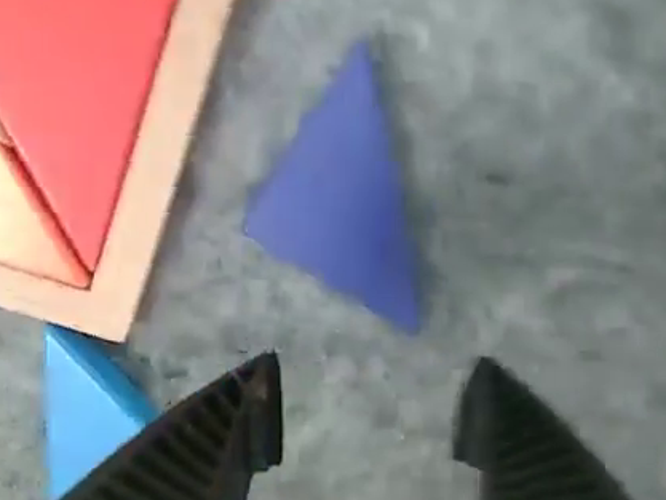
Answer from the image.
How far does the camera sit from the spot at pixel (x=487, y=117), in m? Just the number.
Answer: 0.159
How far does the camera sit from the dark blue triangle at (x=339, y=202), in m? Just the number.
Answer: 0.159
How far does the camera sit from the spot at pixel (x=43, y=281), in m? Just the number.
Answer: 0.152
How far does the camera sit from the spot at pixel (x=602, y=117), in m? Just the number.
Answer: 0.161
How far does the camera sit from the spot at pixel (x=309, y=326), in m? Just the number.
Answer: 0.169
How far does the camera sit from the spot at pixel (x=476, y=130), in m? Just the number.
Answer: 0.160
